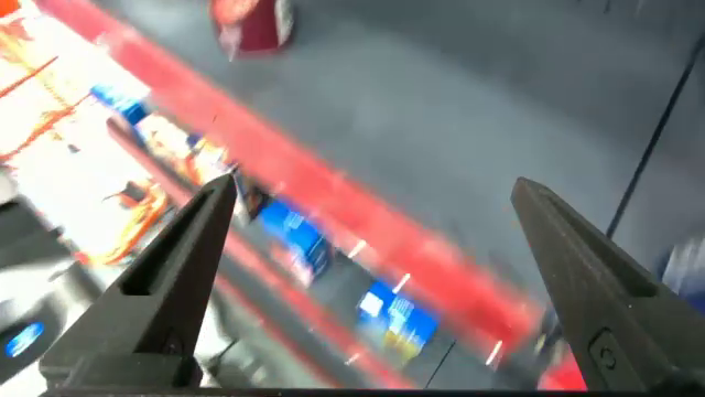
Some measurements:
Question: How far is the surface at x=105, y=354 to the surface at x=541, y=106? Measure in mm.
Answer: Roughly 295 millimetres.

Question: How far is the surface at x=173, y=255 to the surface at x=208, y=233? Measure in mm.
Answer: Roughly 13 millimetres.

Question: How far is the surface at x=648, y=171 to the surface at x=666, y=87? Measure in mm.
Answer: Roughly 91 millimetres.

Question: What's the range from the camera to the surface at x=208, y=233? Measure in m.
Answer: Estimated at 0.100 metres.

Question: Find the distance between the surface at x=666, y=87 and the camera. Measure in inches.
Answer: Estimated at 10.9 inches.

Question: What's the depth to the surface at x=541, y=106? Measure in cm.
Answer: I'd estimate 26.9 centimetres.

